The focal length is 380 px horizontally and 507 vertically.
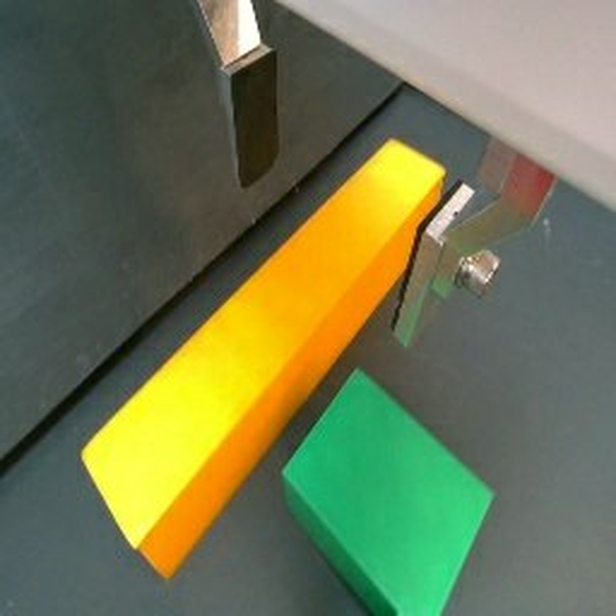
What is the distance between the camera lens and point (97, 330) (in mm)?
186

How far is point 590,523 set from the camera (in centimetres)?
15.2

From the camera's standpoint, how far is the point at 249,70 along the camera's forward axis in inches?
5.80

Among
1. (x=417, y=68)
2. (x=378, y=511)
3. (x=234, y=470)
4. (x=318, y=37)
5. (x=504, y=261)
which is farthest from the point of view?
(x=318, y=37)

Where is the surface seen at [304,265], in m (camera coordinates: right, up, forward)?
(0.002, 0.016, 0.176)

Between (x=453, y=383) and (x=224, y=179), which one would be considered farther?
(x=224, y=179)

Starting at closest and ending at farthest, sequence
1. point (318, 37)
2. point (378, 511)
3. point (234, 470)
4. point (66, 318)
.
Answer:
point (378, 511), point (234, 470), point (66, 318), point (318, 37)

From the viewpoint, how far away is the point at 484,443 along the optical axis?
0.17 m

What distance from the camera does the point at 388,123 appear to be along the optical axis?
298 millimetres

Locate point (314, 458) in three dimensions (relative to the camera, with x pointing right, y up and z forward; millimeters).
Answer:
(5, -41, 139)

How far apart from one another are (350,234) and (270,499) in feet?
0.33

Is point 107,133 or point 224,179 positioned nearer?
point 107,133

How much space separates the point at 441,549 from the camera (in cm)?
12.2

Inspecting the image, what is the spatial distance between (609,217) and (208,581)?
28.1 centimetres

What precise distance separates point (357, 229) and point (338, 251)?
15 millimetres

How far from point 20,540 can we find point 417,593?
159 mm

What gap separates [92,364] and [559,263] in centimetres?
26.2

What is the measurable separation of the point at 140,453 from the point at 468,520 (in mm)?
115

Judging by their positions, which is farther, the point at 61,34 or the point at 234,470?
the point at 61,34

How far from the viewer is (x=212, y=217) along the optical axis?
0.720 ft

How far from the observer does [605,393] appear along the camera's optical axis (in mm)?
180

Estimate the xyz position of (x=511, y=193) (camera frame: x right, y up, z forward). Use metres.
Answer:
(0.052, 0.022, 0.093)

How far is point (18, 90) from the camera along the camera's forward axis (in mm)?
171
